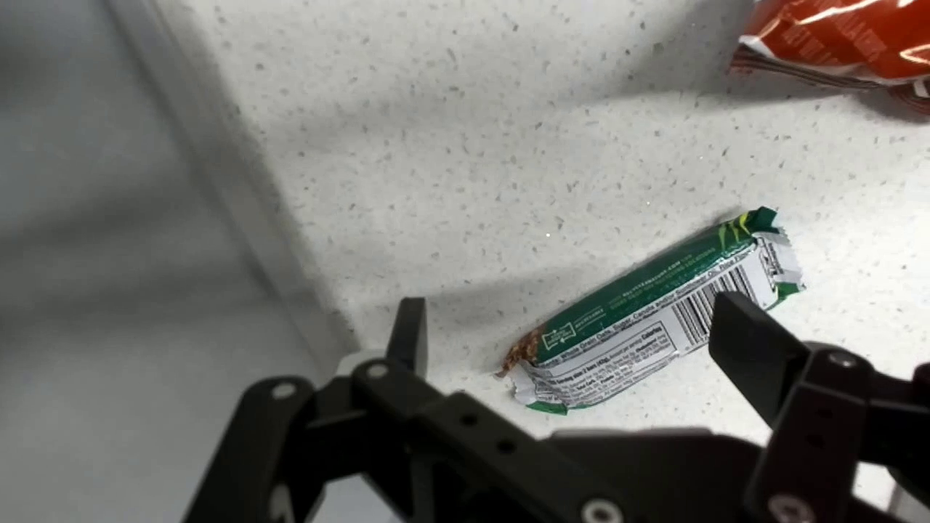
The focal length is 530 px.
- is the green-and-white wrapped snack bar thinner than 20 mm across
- No
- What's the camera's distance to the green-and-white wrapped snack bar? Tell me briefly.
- The z-distance from the camera to the green-and-white wrapped snack bar is 215 mm.
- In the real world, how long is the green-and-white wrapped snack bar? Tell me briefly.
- The length of the green-and-white wrapped snack bar is about 139 mm.
